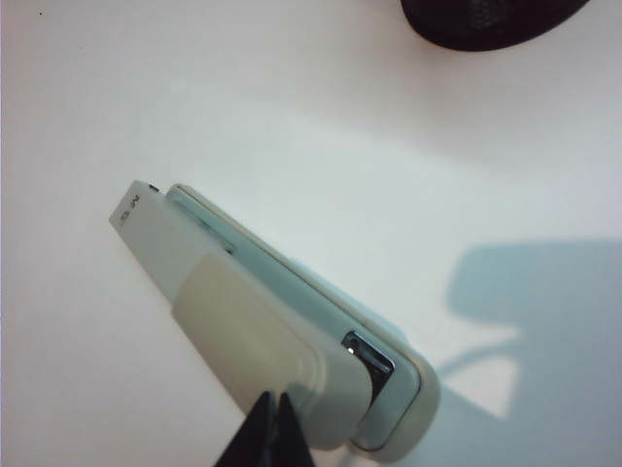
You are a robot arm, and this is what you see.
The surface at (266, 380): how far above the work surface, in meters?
0.058
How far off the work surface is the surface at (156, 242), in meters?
0.040
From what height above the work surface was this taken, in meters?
0.159
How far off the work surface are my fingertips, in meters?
0.071
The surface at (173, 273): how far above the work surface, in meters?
0.044
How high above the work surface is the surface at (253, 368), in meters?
0.057
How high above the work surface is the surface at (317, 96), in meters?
0.000
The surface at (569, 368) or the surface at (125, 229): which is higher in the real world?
surface at (125, 229)
